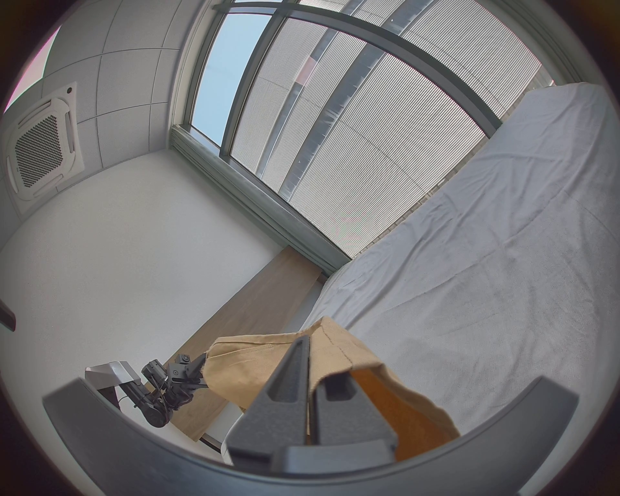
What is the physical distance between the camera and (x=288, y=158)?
4.137ft

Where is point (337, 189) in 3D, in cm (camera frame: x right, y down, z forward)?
(21.0, -43.7, 119.8)

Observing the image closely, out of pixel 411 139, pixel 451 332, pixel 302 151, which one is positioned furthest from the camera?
pixel 302 151

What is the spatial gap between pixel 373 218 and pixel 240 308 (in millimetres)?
1117

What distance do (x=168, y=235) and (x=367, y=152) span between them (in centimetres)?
158.3

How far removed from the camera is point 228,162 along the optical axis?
1.48m

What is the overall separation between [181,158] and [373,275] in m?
2.41

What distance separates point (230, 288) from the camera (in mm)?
1101

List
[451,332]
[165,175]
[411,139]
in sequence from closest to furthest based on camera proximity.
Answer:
[451,332] < [411,139] < [165,175]

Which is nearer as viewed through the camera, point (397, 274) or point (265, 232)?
point (397, 274)

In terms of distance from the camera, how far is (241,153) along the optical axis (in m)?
1.46

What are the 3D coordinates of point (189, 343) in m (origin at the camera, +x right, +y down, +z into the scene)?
(-0.681, 0.535, 0.740)

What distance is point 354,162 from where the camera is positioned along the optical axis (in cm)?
104.1

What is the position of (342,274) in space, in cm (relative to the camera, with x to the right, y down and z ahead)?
(24.6, 19.4, 123.5)

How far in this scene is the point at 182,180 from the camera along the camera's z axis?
1.43 m

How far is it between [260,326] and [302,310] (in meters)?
0.34

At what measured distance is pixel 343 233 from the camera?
1353 mm

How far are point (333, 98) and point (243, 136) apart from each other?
918 millimetres

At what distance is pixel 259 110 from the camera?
1.14 meters

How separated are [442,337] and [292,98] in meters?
1.53

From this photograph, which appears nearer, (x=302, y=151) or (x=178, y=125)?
(x=302, y=151)

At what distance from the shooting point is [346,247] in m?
1.41
